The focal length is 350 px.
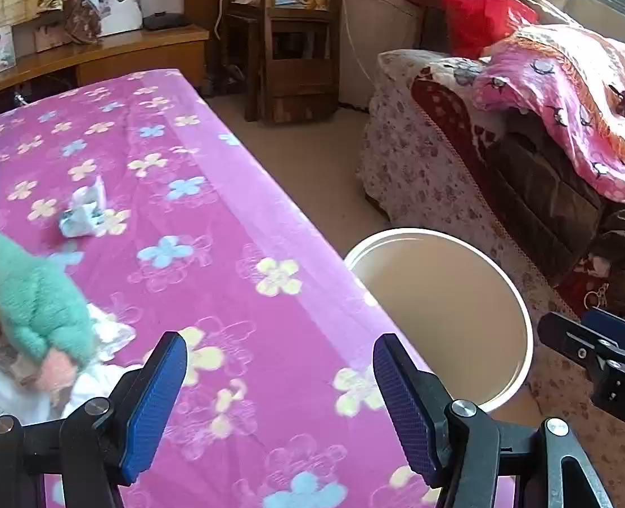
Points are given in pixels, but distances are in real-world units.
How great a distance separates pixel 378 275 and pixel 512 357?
0.223 meters

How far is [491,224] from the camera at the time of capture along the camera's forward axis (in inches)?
25.65

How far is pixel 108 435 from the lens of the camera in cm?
6.3

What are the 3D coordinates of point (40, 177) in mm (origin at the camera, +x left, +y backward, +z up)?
(322, -313, 93)

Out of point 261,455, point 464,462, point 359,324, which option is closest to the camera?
point 464,462

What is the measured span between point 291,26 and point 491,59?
93.5cm

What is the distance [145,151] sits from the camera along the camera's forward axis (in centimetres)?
36.8

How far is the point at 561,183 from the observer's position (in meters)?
0.511

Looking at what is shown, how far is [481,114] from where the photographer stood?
60.3 cm

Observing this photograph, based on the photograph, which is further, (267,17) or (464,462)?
(267,17)

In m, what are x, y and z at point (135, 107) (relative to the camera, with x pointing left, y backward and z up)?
(0.275, -0.462, 0.235)

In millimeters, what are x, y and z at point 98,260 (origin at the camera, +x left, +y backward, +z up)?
(176, -246, -5)

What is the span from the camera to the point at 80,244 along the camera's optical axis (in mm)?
255

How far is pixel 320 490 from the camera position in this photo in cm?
16.1

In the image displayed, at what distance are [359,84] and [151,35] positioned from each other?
960mm

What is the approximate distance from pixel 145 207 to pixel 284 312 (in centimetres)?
17.1

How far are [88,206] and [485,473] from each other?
0.311 m

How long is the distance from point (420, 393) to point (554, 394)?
808 mm

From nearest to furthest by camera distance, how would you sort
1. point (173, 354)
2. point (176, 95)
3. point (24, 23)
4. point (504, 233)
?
1. point (173, 354)
2. point (176, 95)
3. point (504, 233)
4. point (24, 23)

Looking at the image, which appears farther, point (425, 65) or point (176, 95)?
point (425, 65)

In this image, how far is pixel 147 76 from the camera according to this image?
1.880 feet

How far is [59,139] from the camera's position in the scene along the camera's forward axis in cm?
37.7
